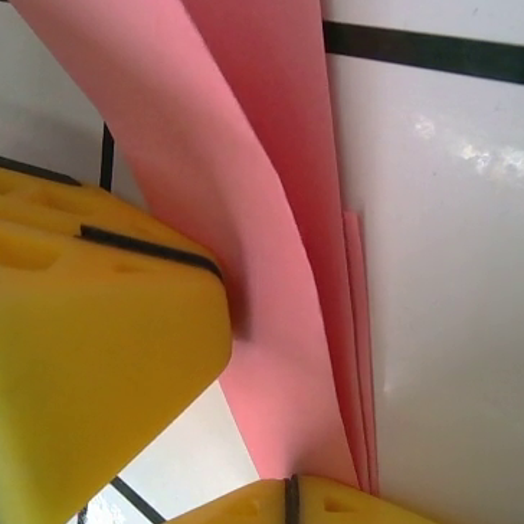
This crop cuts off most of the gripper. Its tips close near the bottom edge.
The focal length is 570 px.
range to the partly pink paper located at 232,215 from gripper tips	5 centimetres
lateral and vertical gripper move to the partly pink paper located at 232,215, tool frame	1 centimetre left; 5 centimetres up
